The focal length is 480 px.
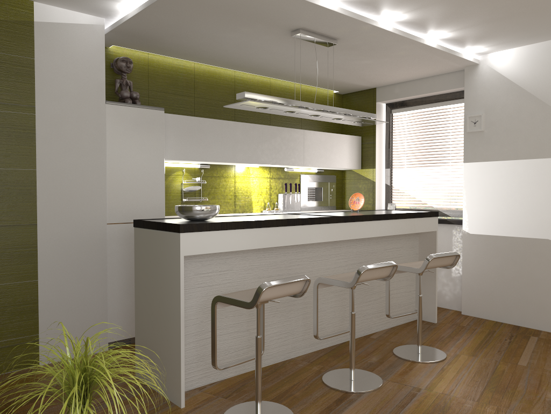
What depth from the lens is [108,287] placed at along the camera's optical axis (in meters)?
3.99

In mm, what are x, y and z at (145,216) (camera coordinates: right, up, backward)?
(-1148, -83, -4197)

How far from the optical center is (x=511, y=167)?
4770 mm

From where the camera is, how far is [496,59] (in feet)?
16.0

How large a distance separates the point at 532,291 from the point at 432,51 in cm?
251

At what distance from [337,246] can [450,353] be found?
49.8 inches

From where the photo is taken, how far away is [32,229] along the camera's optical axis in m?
3.60

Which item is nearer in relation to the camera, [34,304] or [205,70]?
[34,304]

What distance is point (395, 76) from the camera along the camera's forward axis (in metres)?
5.52

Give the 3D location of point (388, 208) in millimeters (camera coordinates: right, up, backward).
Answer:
(1433, -17, -6035)

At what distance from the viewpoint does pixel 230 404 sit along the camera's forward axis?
3.00m

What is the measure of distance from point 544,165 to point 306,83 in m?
2.79

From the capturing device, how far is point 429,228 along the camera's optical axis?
473 cm

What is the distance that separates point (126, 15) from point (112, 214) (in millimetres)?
1592

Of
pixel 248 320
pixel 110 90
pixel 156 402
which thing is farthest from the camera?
pixel 110 90

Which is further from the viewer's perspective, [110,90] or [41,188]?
[110,90]

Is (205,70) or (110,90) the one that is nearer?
(110,90)

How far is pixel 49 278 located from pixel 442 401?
9.71 ft

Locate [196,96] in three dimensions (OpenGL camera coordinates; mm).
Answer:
(-834, 1164, -5047)

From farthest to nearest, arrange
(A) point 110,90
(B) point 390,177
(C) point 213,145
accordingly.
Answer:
(B) point 390,177 > (C) point 213,145 > (A) point 110,90

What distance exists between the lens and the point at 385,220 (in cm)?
425

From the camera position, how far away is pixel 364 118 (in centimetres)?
430

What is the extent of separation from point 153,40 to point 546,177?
3849 millimetres
